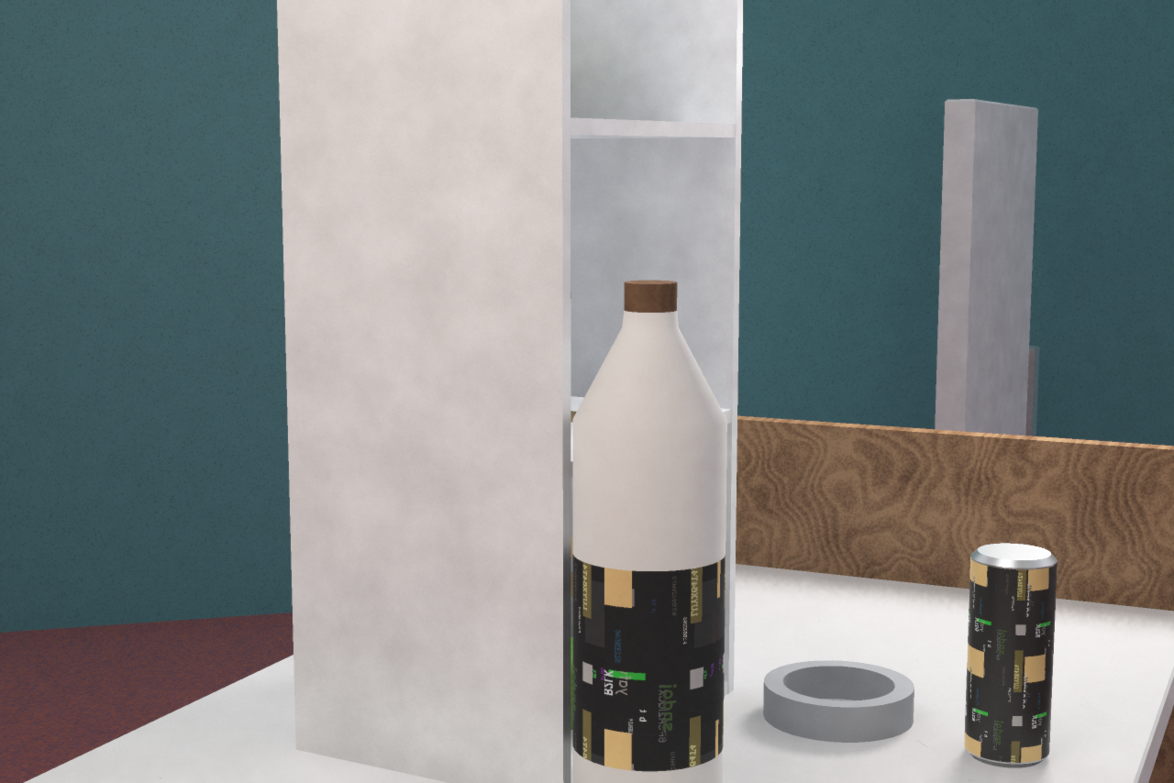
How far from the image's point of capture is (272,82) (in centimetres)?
368.7

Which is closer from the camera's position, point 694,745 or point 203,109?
point 694,745

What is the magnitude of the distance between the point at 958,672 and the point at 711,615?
14.81 inches

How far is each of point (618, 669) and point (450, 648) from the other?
129 millimetres

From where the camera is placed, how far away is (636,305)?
36.47 inches

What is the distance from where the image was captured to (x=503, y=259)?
0.956m

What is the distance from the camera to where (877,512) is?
1.502 m

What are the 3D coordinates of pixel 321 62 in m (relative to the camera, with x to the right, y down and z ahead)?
(-0.160, -0.198, 1.001)

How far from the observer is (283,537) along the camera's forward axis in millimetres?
3833

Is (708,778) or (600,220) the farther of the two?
(600,220)

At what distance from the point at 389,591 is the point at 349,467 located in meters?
0.081

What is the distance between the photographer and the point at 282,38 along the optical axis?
101.2 centimetres

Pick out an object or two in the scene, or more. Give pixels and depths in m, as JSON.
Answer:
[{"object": "bottle", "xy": [648, 557], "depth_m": 0.915}]

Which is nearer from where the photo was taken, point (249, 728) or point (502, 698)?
point (502, 698)

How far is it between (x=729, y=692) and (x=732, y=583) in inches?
3.14

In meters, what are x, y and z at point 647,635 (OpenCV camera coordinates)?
(0.033, 0.135, 0.921)

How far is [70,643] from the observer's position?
3621mm

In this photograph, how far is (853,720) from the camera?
1.090 m
